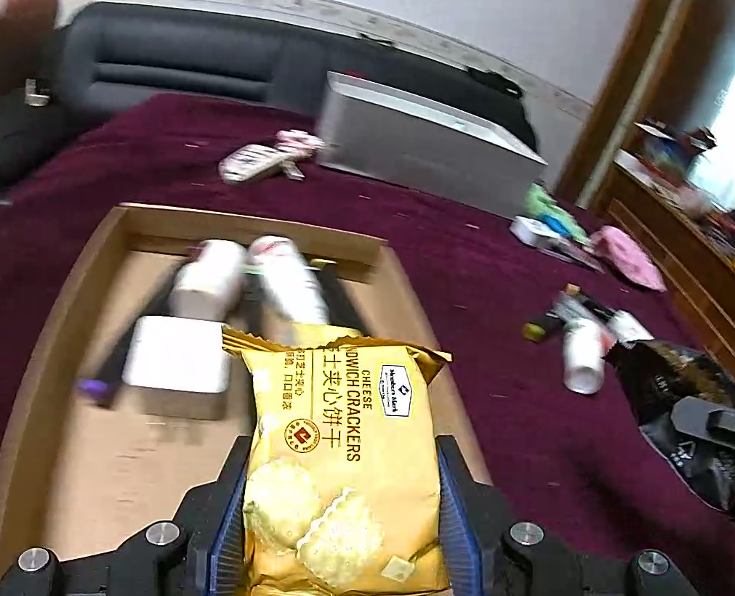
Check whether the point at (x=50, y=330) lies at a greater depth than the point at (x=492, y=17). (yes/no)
No
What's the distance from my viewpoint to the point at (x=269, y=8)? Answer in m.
The point at (x=269, y=8) lies at roughly 1.410 m from the camera.
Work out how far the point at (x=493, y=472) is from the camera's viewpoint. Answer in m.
The photo places the point at (x=493, y=472) at a depth of 0.250 m.
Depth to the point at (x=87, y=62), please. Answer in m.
The z-distance from the camera to the point at (x=87, y=62) is 1.143 m.
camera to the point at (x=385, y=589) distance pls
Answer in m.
The camera sees the point at (x=385, y=589) at a depth of 0.083 m.
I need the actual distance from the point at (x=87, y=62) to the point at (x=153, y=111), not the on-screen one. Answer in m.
The direct distance between the point at (x=87, y=62) and the point at (x=153, y=111) works out to 1.039 m.
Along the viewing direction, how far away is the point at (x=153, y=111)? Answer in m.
The photo places the point at (x=153, y=111) at a depth of 0.538 m.
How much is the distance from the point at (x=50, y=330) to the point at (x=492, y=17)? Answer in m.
Going straight from the point at (x=50, y=330) to the point at (x=492, y=17) covers 1.926 m.
